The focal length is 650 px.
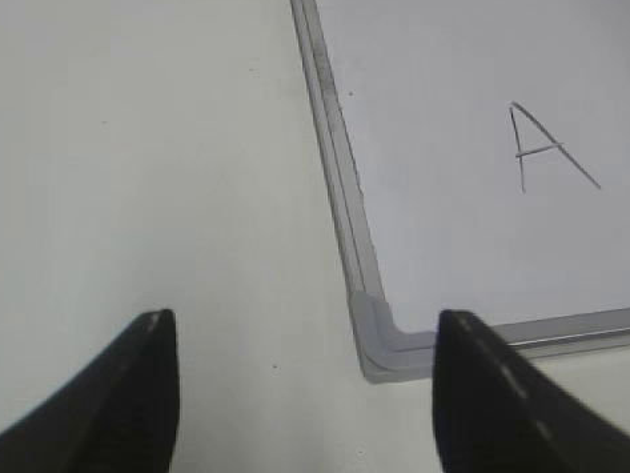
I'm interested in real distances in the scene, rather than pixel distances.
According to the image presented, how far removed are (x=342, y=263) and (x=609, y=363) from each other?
0.484 ft

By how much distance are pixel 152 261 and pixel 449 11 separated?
299 millimetres

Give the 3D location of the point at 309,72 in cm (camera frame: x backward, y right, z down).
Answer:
(-47.6, -0.4, -12.1)

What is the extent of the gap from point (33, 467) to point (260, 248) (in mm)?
326

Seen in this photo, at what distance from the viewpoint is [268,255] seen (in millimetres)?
395

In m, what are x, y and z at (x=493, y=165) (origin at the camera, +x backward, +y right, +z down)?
(-0.420, 0.113, -0.045)

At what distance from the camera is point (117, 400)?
0.088 metres

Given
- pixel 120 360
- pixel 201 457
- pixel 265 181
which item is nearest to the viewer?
pixel 120 360

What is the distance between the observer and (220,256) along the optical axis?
1.299ft

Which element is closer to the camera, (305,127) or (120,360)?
(120,360)

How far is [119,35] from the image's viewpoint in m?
0.512

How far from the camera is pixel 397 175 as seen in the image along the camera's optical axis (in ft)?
1.375

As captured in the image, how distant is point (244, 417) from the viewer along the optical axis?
343 mm

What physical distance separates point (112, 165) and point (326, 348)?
195mm

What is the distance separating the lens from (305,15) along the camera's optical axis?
1.674 feet

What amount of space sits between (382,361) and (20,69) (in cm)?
35.8

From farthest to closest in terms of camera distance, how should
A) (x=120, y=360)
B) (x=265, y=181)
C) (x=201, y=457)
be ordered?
(x=265, y=181) → (x=201, y=457) → (x=120, y=360)

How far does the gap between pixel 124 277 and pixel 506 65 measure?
30.1 centimetres

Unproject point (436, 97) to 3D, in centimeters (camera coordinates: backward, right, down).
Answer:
(-45.5, 8.4, -9.6)

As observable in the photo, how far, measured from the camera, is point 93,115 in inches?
18.31

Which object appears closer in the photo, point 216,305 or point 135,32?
point 216,305

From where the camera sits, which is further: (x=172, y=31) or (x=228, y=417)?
(x=172, y=31)

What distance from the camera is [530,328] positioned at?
358 mm
